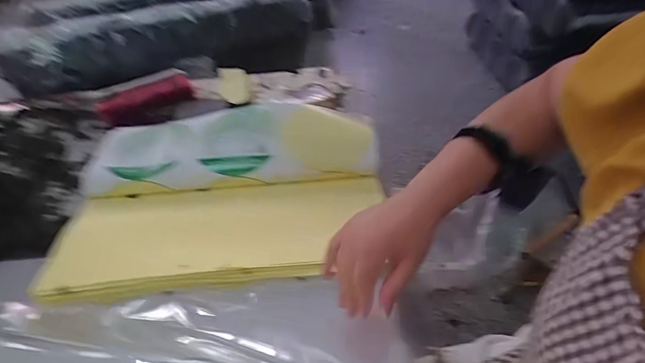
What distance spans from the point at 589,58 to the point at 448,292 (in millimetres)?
996

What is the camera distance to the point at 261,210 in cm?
65.6

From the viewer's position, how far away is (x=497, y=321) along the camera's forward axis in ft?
3.913

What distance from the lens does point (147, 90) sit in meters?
0.822

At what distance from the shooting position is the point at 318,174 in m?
0.687

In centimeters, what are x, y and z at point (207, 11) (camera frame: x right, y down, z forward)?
(-29.7, -43.9, 104.0)

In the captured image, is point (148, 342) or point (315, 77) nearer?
point (148, 342)

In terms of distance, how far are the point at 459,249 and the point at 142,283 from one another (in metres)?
0.940

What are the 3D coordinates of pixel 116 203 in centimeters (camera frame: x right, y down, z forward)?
(-33.9, 3.5, 66.1)

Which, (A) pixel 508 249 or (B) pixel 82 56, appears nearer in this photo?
(B) pixel 82 56

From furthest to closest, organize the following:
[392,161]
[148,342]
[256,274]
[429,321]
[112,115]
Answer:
[392,161] > [429,321] > [112,115] > [256,274] > [148,342]

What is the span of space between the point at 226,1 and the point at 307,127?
48.7 centimetres

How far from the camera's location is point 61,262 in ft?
1.839

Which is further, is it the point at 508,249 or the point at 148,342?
the point at 508,249

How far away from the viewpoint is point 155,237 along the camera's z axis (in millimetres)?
601

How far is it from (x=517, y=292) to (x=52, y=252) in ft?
3.941

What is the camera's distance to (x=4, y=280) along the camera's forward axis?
1.812ft

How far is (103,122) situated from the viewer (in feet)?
2.778

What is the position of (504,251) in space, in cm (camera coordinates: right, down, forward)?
(55.2, 21.2, 122.2)

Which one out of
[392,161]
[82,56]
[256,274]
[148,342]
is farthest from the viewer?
[392,161]

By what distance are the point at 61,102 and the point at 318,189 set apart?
60.9 centimetres

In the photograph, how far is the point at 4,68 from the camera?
2.927 feet

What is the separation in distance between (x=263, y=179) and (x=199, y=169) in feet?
0.358
